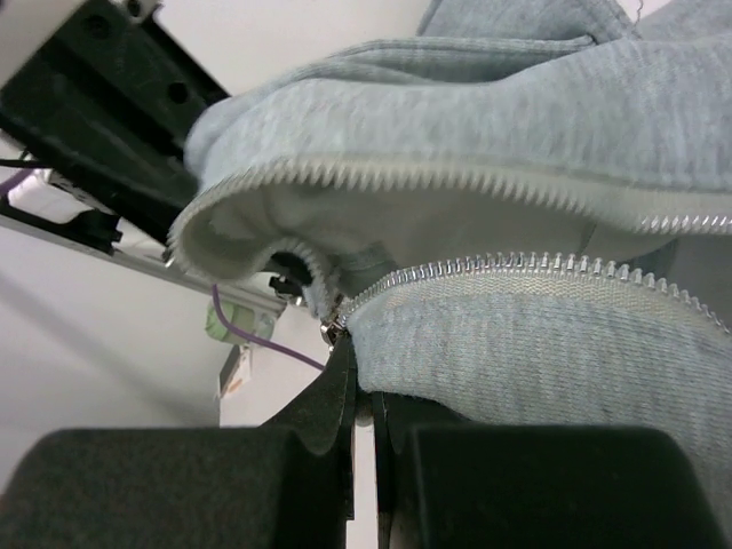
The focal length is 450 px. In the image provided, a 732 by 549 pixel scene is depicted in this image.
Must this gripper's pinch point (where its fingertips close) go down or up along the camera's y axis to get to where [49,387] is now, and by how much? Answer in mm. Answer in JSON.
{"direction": "down", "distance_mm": 220}

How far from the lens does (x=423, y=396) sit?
0.092 metres

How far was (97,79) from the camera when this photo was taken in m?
0.157

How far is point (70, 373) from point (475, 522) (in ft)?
3.970

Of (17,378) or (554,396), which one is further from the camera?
(17,378)

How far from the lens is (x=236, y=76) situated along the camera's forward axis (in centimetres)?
74.5

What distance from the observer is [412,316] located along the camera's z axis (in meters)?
0.103

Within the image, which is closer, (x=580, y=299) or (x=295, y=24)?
(x=580, y=299)

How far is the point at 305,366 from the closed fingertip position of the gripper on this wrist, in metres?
0.640

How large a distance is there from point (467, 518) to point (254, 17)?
0.818 metres

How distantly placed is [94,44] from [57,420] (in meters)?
1.199

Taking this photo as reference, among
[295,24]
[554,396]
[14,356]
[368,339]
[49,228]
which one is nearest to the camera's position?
[554,396]

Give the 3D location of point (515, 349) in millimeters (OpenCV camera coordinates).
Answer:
(28, 14, 89)

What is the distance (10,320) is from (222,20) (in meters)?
0.707

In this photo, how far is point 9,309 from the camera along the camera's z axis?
0.860 meters

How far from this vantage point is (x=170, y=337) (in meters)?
1.026

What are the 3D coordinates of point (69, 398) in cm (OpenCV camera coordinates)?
(-71.5, 27.7, 104.2)

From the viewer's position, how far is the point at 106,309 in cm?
93.1

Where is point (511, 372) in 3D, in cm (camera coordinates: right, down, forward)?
(2.7, 1.8, 8.8)

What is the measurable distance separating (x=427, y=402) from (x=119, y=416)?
1.272 metres

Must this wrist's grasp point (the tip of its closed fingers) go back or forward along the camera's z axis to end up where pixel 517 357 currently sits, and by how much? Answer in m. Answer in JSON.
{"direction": "back", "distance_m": 0.060}

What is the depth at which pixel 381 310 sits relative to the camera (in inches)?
4.38

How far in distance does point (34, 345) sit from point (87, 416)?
10.10 inches

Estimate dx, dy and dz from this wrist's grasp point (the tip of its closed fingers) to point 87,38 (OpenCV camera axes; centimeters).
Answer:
(-9.8, -10.6, 0.7)

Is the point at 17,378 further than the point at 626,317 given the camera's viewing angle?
Yes

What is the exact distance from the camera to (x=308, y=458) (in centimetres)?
4.1

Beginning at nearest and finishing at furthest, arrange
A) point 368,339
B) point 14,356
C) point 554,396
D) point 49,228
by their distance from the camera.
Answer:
point 554,396 < point 368,339 < point 49,228 < point 14,356
